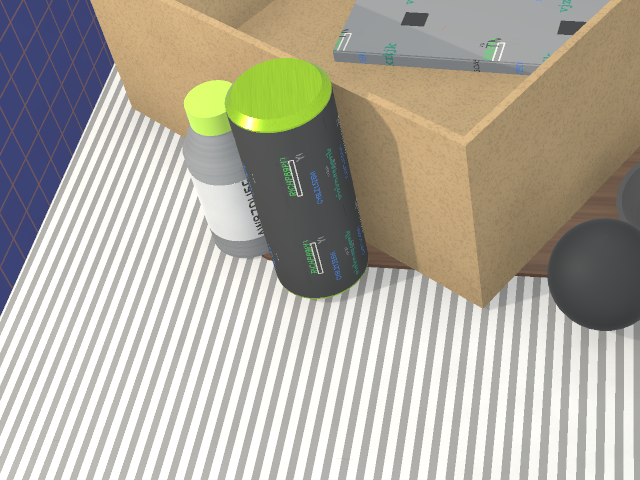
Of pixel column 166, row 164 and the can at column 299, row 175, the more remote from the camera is pixel column 166, row 164.
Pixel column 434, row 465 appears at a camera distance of 550 millimeters.
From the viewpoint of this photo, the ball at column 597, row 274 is 544 millimeters away.
